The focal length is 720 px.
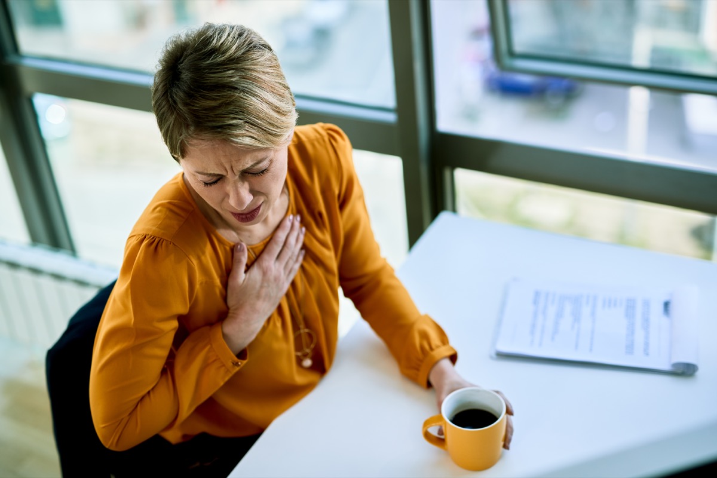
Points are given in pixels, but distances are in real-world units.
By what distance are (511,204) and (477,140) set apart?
299mm

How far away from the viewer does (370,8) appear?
1925mm

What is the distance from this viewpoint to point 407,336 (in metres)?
1.33

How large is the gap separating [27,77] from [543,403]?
2.05 m

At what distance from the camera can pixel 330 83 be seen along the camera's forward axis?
2105 mm

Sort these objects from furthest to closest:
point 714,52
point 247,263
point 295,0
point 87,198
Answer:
point 87,198
point 295,0
point 714,52
point 247,263

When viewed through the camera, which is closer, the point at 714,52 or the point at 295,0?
the point at 714,52

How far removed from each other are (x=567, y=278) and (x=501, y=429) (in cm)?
51

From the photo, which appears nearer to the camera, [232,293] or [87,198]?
[232,293]

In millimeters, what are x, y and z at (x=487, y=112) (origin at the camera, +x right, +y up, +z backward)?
(396, 389, -2201)

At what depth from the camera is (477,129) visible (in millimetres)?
1935

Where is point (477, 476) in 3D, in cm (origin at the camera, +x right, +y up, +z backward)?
(18, -36, -108)

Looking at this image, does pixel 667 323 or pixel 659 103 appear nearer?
pixel 667 323

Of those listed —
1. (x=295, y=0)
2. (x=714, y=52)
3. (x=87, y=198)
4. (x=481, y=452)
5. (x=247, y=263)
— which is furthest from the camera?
(x=87, y=198)

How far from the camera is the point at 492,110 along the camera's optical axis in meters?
2.24

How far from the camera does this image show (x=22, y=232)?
2902 millimetres

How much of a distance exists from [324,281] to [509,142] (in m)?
0.71

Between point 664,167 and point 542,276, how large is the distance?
45cm

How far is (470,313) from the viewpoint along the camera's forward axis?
1429 mm

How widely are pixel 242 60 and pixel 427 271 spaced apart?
27.1 inches

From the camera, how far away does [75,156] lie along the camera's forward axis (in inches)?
106

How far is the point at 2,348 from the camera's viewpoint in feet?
9.04

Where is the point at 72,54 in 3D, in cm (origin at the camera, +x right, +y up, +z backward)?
(-97, 63, -244)
